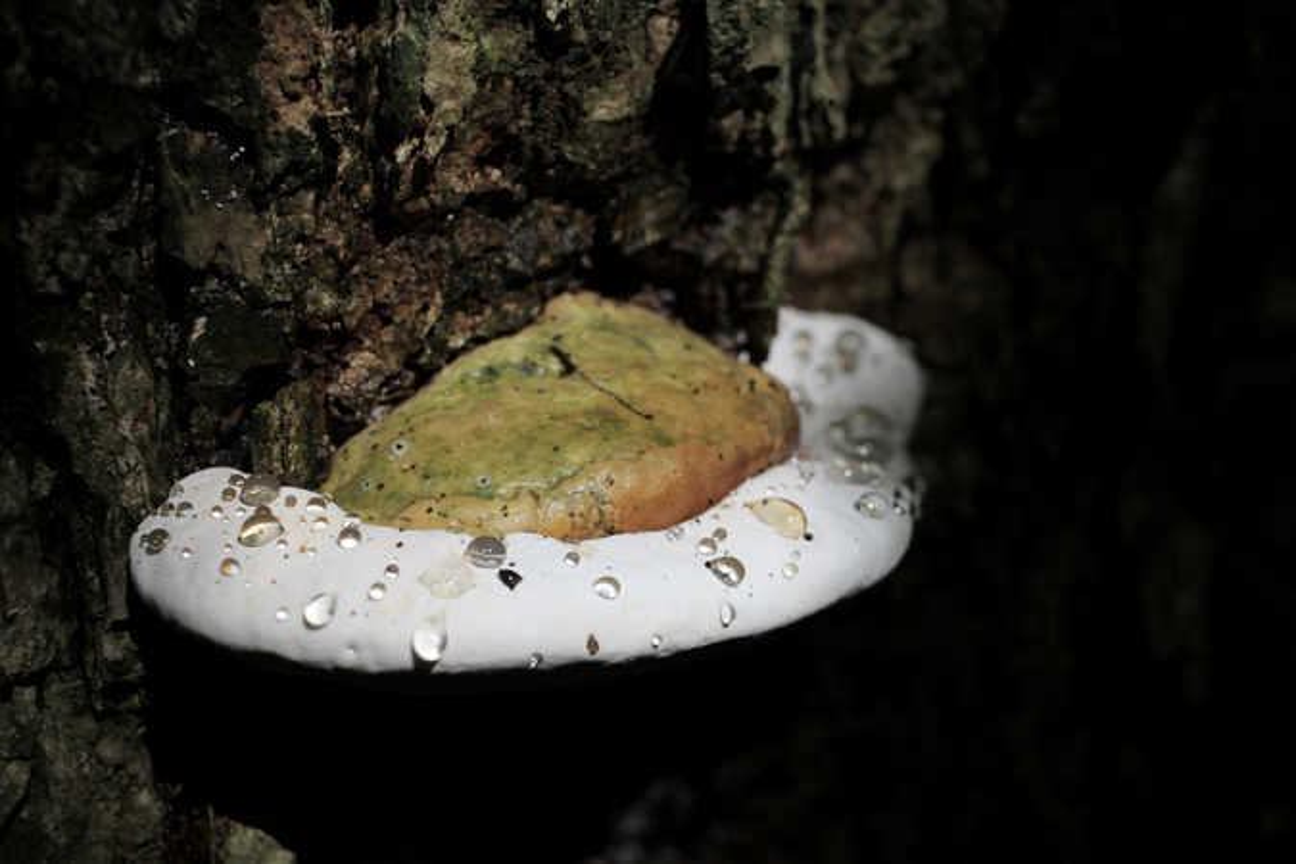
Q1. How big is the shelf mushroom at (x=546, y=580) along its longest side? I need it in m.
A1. 0.115 m

